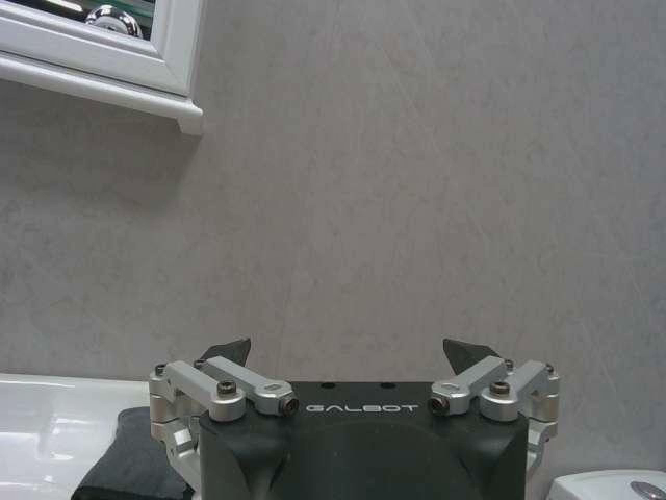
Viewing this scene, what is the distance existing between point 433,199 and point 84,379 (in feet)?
1.92

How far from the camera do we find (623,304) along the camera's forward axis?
0.81m

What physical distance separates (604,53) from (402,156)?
0.45 m

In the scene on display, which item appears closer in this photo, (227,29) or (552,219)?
(227,29)

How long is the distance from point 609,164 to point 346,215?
0.54 m

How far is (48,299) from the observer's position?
1.751 ft

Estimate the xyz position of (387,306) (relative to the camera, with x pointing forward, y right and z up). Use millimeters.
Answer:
(670, 100, -90)

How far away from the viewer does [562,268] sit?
760mm

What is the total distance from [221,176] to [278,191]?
0.09 metres

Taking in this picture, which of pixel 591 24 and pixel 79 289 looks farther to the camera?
pixel 591 24

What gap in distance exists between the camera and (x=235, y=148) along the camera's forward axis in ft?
1.91

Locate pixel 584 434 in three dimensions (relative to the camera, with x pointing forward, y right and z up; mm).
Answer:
(815, 526, -373)

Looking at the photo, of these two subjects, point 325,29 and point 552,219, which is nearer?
point 325,29

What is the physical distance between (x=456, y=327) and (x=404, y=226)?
0.21m

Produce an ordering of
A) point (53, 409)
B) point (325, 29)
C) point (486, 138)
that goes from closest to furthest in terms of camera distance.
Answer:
point (53, 409) < point (325, 29) < point (486, 138)

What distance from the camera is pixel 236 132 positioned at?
0.58 m

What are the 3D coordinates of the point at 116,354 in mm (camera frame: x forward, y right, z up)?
(564, -296, -143)

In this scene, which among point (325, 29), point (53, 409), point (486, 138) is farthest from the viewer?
point (486, 138)

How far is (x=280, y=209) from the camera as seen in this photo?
23.96 inches

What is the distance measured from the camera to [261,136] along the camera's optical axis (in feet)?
1.94

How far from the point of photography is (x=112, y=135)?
1.756 feet

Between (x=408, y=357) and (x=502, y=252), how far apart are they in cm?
25.2

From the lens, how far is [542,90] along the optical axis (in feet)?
2.33
